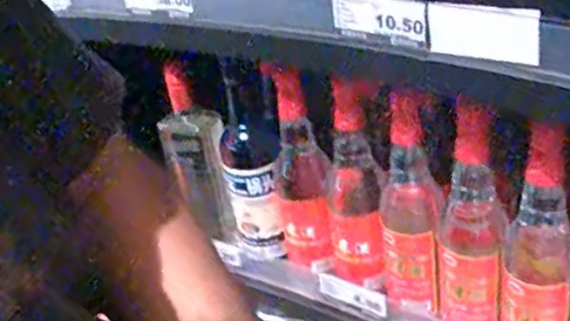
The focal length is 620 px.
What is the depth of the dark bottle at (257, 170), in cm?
74.4
